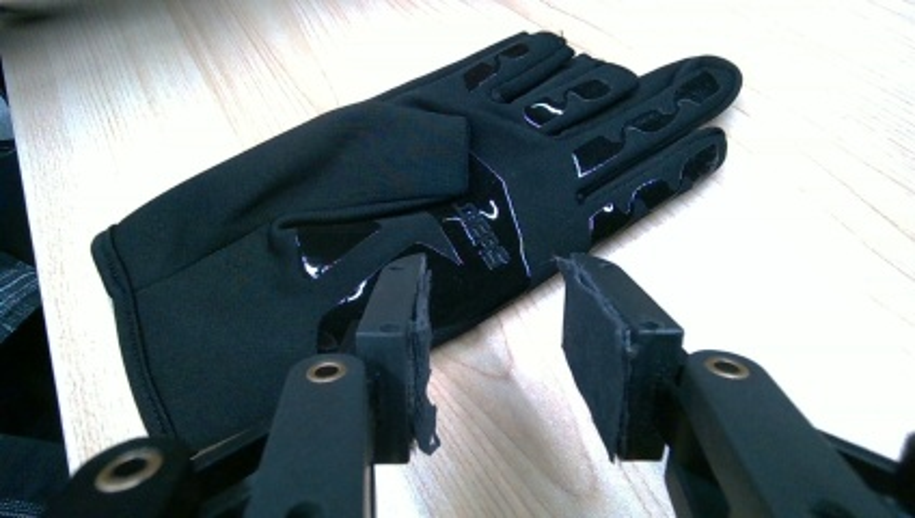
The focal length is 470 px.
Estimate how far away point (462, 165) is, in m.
0.15
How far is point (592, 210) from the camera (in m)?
0.15
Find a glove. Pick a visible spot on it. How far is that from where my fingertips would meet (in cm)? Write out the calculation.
Where the fingertips would meet: at (493, 286), depth ≈ 11.2 cm
Glove: at (486, 167), depth ≈ 15.5 cm
Ahead = object depth - fingertip depth = 15.5 - 11.2 = 4.3 cm
Right of the fingertips ≈ 0.1 cm
Down from the fingertips ≈ -3.7 cm
Distance = sqrt(ahead^2 + right^2 + down^2) = sqrt(4.3^2 + 0.1^2 + (-3.7)^2) = 5.7 cm
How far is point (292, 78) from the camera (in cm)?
20.7
